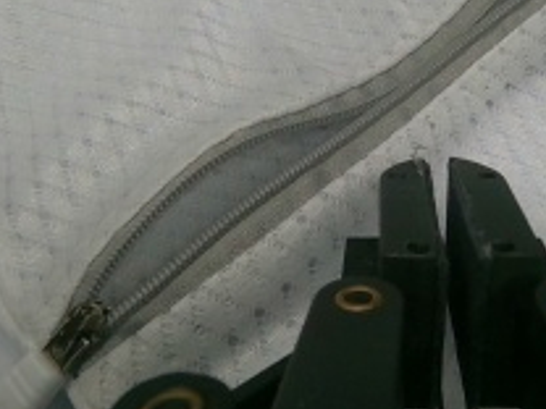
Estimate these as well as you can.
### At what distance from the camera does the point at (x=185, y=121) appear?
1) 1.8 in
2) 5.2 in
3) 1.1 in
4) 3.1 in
2

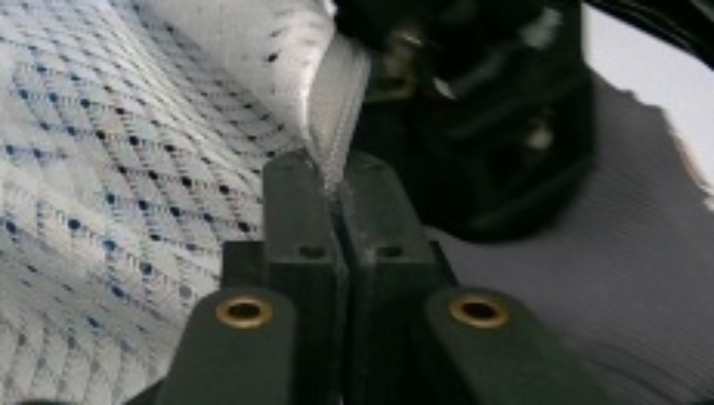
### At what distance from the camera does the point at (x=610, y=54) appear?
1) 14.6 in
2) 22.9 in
1

